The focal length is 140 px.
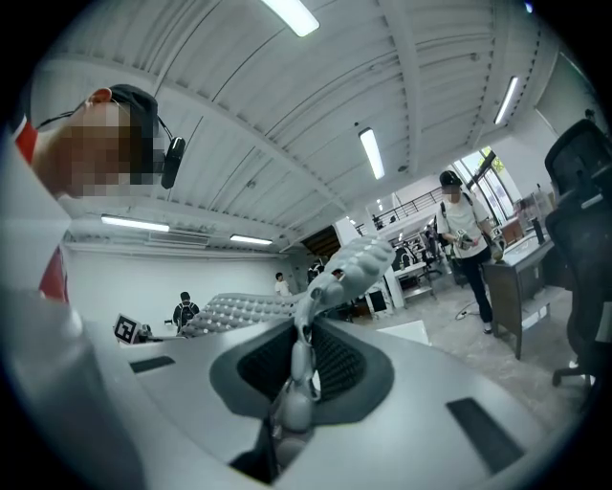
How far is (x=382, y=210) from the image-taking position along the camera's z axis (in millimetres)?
3716

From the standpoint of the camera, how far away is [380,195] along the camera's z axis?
124.82 inches

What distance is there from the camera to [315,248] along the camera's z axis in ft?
14.880

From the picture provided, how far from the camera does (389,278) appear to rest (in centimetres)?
330.6

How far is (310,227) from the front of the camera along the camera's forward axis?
4.302 meters

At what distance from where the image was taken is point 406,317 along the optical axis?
7.902ft

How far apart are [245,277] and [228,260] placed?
748 millimetres

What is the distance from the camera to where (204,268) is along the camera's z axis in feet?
11.275

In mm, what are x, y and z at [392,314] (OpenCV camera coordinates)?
(1931, 1553, 2859)

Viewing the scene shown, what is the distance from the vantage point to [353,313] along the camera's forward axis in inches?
147.74

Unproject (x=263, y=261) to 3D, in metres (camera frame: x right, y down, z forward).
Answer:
(-1.636, 0.555, 5.126)

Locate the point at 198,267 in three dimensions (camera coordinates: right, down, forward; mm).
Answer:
(-2950, 562, 3318)

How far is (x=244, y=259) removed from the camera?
4601mm
